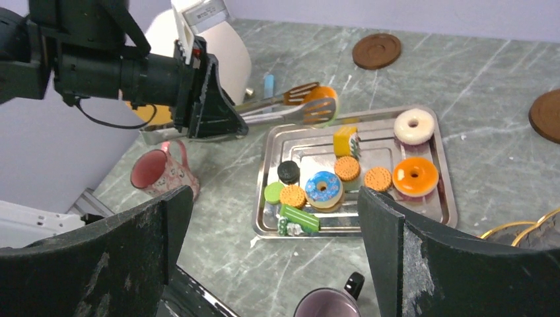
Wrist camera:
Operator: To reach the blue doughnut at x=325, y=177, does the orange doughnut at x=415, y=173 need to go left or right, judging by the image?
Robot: left
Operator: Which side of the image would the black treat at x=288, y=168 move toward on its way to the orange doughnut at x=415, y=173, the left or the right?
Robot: right
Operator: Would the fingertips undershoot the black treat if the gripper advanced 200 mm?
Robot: yes
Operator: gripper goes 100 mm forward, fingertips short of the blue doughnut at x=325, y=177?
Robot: yes
